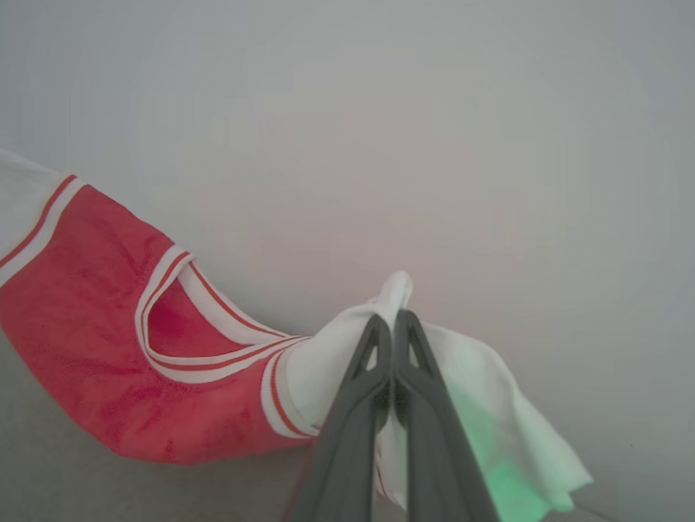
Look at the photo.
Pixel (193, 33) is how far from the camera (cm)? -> 32.6 cm
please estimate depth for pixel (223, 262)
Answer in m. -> 0.451 m
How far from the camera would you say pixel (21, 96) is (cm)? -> 46.8 cm
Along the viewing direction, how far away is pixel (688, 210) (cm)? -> 22.6 cm
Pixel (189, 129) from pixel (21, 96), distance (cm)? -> 27.0 cm
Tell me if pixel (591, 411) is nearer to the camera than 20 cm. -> No
